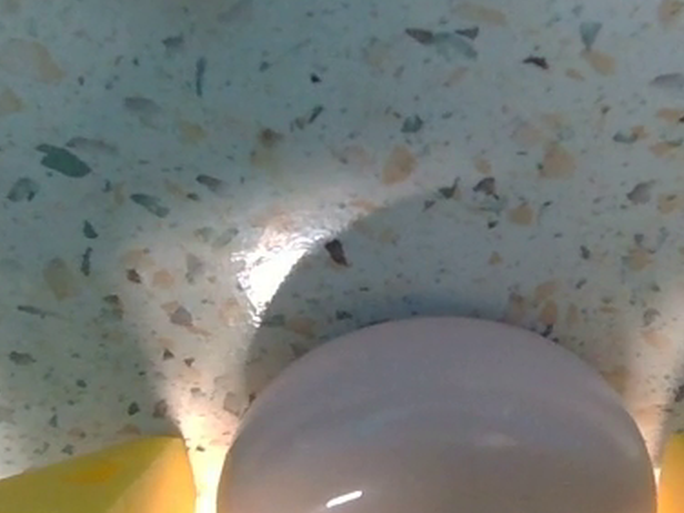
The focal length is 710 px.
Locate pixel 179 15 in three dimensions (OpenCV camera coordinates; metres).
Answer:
(-0.015, -0.022, 0.066)

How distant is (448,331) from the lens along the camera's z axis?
0.075 meters

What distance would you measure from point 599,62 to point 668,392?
45 mm

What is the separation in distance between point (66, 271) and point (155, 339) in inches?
0.50

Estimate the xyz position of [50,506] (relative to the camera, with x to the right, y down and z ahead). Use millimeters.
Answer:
(-29, 25, 77)

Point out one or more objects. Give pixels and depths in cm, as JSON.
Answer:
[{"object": "pinkish case", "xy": [439, 481], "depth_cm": 7.1}]

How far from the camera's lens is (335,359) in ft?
0.248

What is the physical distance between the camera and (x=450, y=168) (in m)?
0.073

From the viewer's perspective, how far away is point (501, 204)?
0.074 meters

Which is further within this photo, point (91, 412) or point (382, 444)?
point (91, 412)

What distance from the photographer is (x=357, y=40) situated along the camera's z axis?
0.217ft

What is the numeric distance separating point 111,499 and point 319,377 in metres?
0.025

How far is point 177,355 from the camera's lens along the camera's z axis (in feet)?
0.288

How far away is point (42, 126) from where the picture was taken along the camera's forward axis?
0.073 metres

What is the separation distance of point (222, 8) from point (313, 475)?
46 mm

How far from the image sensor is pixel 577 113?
0.225 feet

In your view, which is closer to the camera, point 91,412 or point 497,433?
point 497,433
